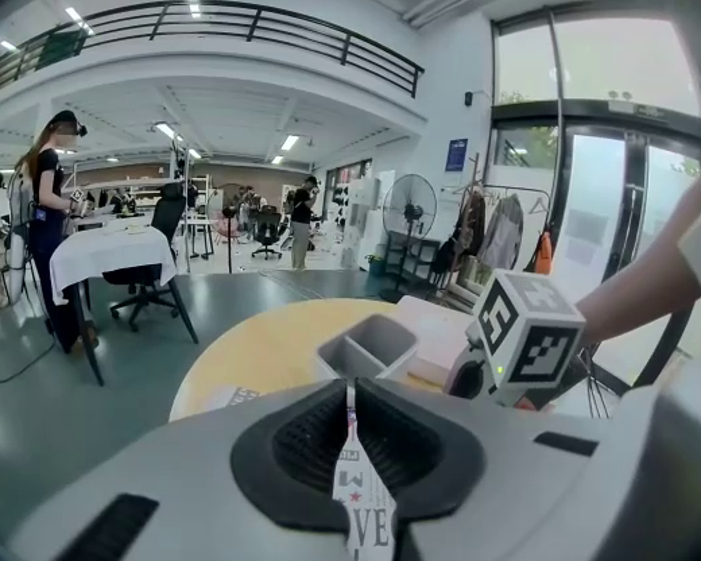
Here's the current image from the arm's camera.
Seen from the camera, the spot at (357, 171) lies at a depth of 457.0 centimeters.
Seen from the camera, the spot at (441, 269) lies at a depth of 245.8 centimeters.
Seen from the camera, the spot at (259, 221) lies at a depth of 382.7 centimeters.
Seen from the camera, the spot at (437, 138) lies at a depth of 251.5 centimeters.
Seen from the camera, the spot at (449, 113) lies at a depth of 225.5 centimeters.
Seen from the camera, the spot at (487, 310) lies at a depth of 16.2 centimeters.
